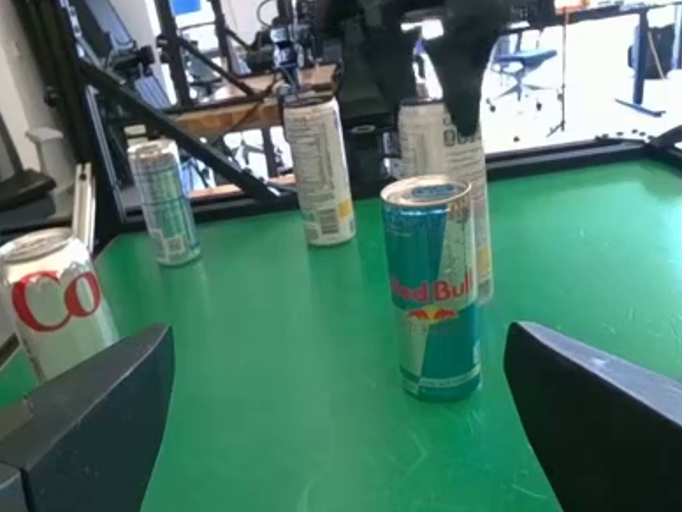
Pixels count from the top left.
If I tell a helper to swap the blue can at (429,222) with the silver Diet Coke can at (46,277), in which direction would they carry the silver Diet Coke can at (46,277) across the image, right or left?
Right.
Sweeping across the image from its right edge, which of the blue can at (429,222) or the silver Diet Coke can at (46,277) would the gripper draw level with first?
The blue can.
